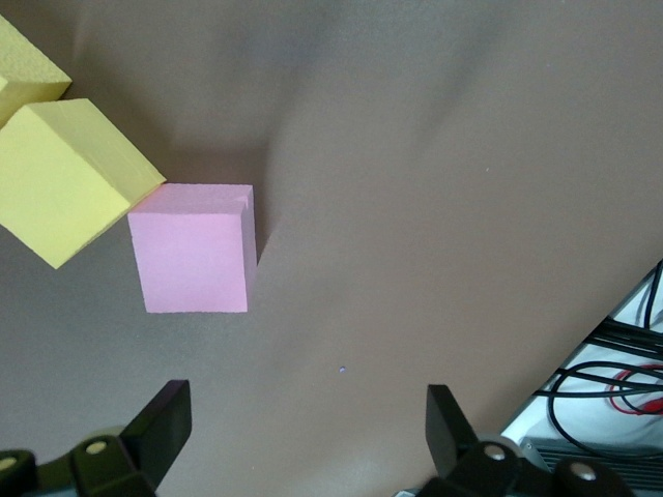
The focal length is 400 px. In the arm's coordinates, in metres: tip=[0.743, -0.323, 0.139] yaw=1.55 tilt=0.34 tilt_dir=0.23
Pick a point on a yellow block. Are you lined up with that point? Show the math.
Yellow block: at (31, 78)
Where the gripper would land: (302, 259)
Gap right in the picture ≈ -0.131 m
Gap up in the picture ≈ 0.125 m
Picture right, in the arm's axes = (cos(yaw), sin(yaw)) = (cos(1.55), sin(1.55)) = (0.021, 1.000)
Picture up, in the arm's axes = (-sin(yaw), cos(yaw)) = (-1.000, 0.021)
Move = gap right × picture right + gap up × picture up = -0.131 × (0.021, 1.000) + 0.125 × (-1.000, 0.021) = (-0.128, -0.128) m
Goal = tip + move = (0.743, -0.323) + (-0.128, -0.128) = (0.615, -0.451) m
Distance to move = √((-0.128)² + (-0.128)²) = 0.181 m
Lined up (within 0.02 m)? 0.181 ≥ 0.02, so no
